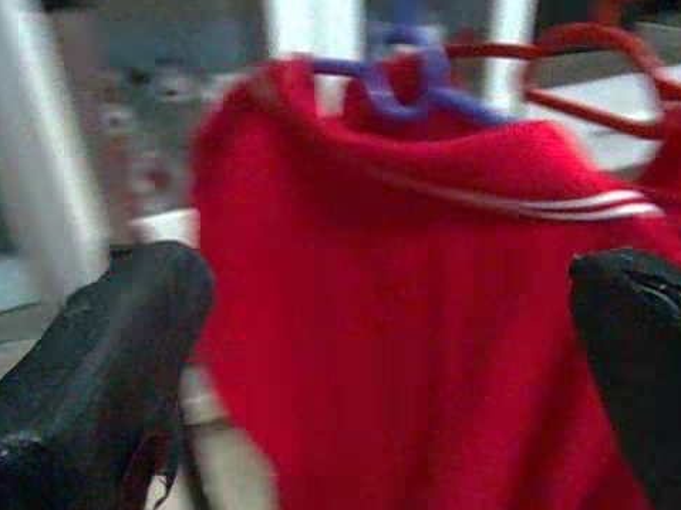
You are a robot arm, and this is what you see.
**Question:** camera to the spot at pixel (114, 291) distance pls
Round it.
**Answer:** Approx. 8 cm.

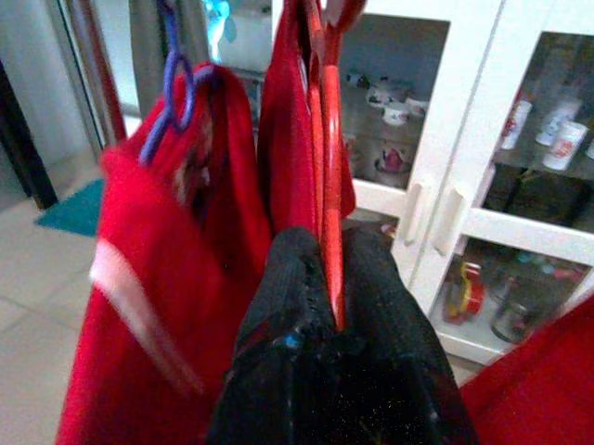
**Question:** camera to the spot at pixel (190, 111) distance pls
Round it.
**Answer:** Approx. 18 cm.

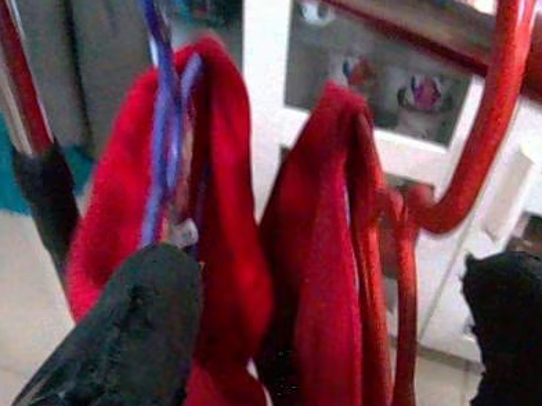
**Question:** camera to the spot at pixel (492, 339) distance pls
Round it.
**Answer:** Approx. 9 cm.

